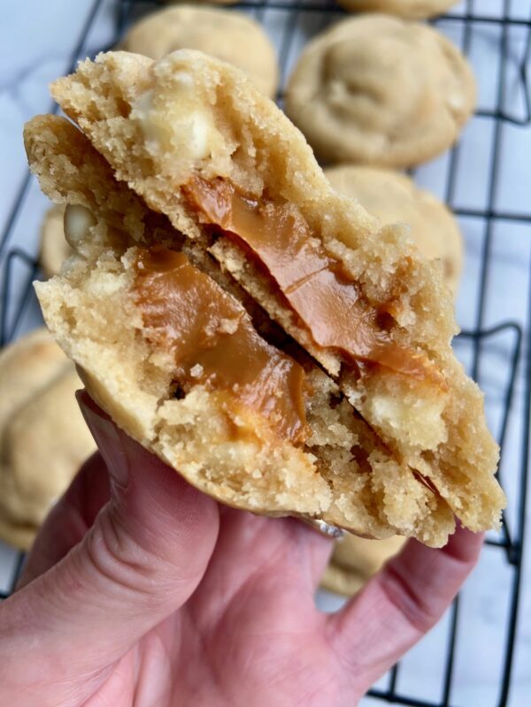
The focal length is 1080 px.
Looking at this picture, how long is the caramel filling seen at (306, 277)? -> 54 mm
What depth does the camera see the melted white chocolate seen at (77, 224) at? -> 187 mm
Quick check: width of the white chocolate chip seen at (178, 120)? -> 12 mm
